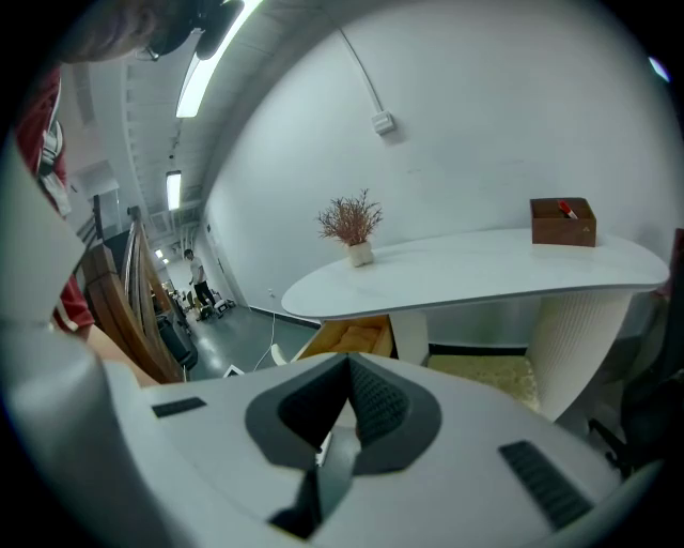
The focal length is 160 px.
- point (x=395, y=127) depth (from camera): 58.5cm.
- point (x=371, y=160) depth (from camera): 71.8cm.
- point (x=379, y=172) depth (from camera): 72.5cm.
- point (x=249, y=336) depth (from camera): 199.8cm.
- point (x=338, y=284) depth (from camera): 49.6cm.
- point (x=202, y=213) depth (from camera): 288.8cm.
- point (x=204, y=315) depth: 328.7cm.
